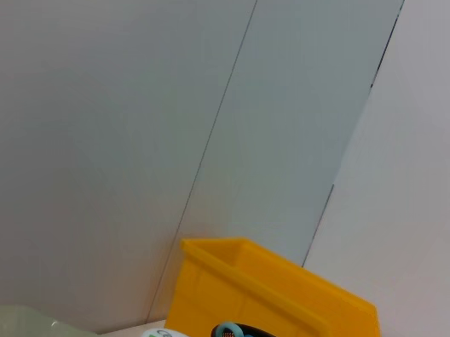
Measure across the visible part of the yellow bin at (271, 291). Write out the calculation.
Actual size ≈ 22.5 cm
Edges: (173, 289), (374, 306)
Size in the image = √((374 − 173)² + (306 − 289)²) = 202 px
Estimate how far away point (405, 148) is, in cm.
86.9
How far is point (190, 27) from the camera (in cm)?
52.5
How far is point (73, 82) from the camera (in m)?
0.440
